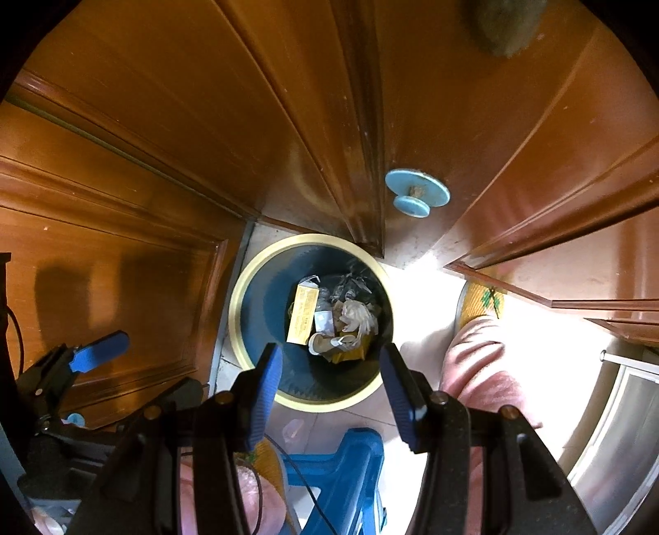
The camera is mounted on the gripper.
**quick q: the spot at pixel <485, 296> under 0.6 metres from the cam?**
yes

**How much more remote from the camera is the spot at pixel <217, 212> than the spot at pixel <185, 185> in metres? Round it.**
0.10

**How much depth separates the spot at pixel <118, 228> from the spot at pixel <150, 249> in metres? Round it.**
0.07

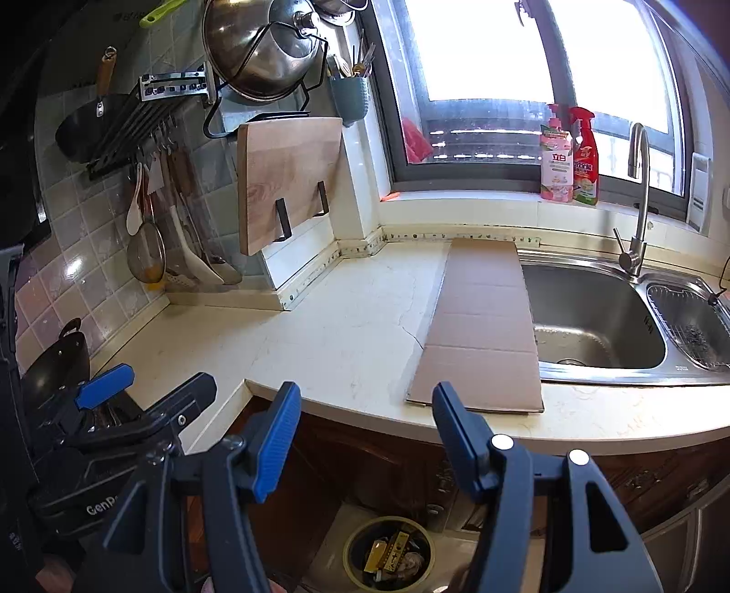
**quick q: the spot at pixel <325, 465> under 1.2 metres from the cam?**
yes

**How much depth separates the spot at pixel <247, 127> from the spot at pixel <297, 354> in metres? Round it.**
0.14

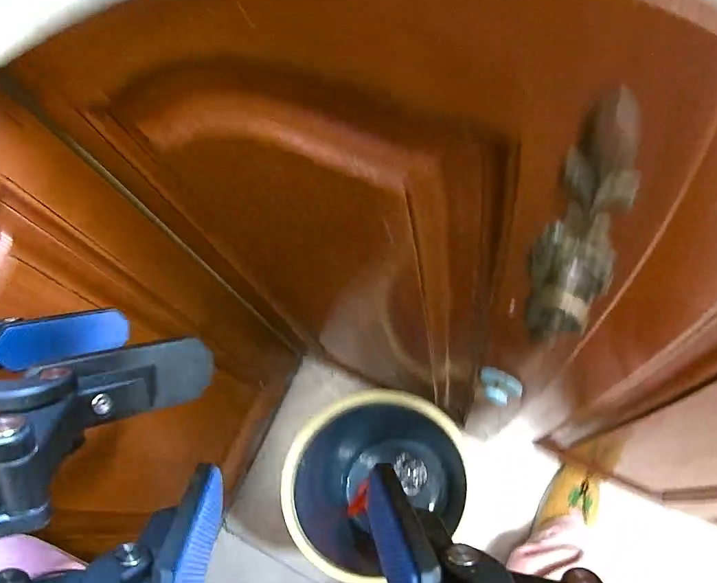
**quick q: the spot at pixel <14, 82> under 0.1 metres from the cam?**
no

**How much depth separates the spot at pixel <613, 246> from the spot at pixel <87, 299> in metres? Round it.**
0.18

